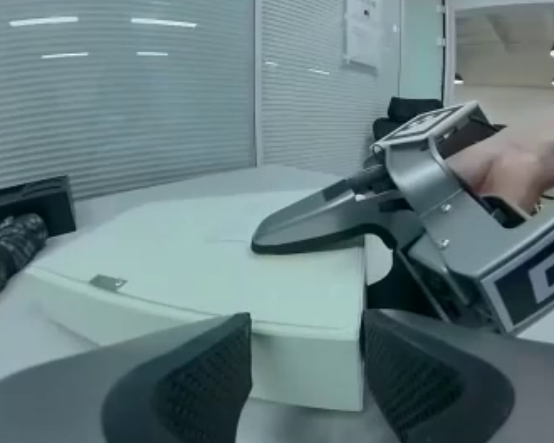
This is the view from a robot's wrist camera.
Which object has the greater depth, point column 502, row 247 or point column 370, row 217?
In terms of distance to the camera, between point column 502, row 247 and point column 370, row 217 the larger belongs to point column 370, row 217.
In this image, which is closer: point column 417, row 190 or point column 502, row 12?
Of point column 417, row 190 and point column 502, row 12, the shallower in depth is point column 417, row 190.
Give me the depth of point column 351, row 163. (in centimeters)
The camera is separated from point column 351, row 163 by 133.0 centimeters.
